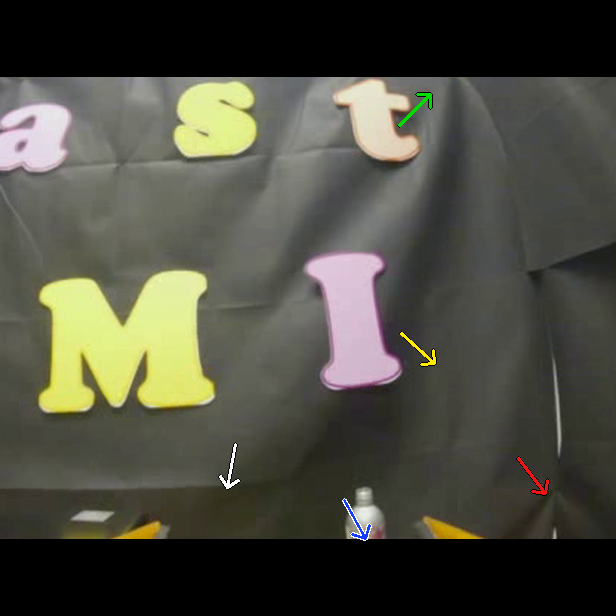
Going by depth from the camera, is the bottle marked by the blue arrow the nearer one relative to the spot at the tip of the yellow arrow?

yes

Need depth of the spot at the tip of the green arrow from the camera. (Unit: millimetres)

1314 mm

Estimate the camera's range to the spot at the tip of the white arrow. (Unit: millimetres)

927 mm

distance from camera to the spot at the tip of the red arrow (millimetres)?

1045 mm

